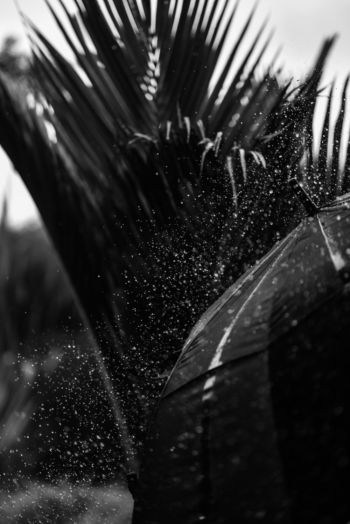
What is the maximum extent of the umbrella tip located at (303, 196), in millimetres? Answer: 55 millimetres
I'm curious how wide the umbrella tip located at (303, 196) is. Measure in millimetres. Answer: 13 millimetres
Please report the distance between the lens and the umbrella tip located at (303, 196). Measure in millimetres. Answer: 938 millimetres
